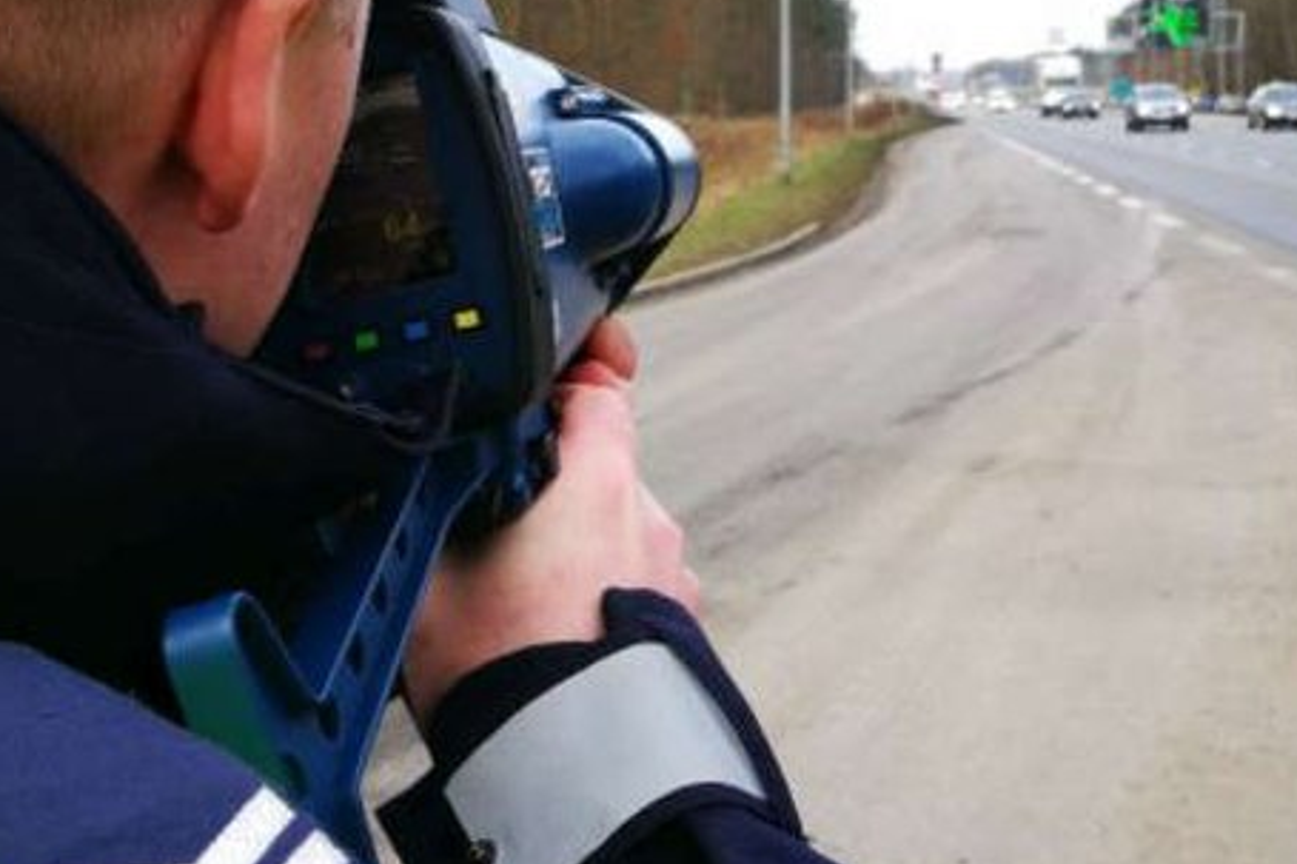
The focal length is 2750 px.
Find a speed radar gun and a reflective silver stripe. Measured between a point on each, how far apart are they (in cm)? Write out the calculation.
Speed radar gun: pixel (429, 337), depth ~ 74.9 cm
Reflective silver stripe: pixel (591, 765), depth ~ 68.9 cm
Gap in the image plane ~ 11.4 cm
Depth gap = 74.9 - 68.9 = 6.0 cm
Straight-line distance = sqrt(gap in the image plane**2 + depth gap**2) = sqrt(11.4**2 + 6.0**2) = 12.9 cm
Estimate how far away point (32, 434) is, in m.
0.571
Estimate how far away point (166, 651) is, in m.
0.602
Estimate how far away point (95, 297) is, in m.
0.579
